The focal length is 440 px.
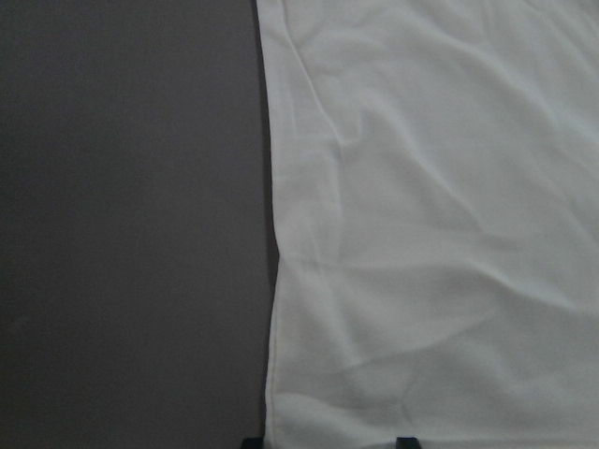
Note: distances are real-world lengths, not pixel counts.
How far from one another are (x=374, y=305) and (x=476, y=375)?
4.7 centimetres

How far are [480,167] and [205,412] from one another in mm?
144

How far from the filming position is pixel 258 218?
169 mm

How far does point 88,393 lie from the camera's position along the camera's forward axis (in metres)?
0.154

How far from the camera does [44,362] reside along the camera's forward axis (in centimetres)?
15.4

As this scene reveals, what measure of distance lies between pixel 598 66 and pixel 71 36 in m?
0.223

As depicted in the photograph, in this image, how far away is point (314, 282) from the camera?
166 mm

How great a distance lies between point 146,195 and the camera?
0.546ft

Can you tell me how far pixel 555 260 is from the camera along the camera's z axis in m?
0.176

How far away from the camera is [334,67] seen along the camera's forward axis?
18.0 centimetres

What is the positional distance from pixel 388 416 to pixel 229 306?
0.072 meters

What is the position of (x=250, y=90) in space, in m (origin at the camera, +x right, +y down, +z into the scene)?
(-0.020, -0.055, 0.176)

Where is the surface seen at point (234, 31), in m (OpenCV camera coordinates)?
(-0.027, -0.081, 0.179)

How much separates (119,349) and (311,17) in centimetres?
15.2

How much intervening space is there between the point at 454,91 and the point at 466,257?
0.230 feet

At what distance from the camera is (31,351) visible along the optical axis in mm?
155

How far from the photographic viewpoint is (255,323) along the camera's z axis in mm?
163

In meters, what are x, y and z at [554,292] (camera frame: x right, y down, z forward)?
(0.102, 0.026, 0.174)
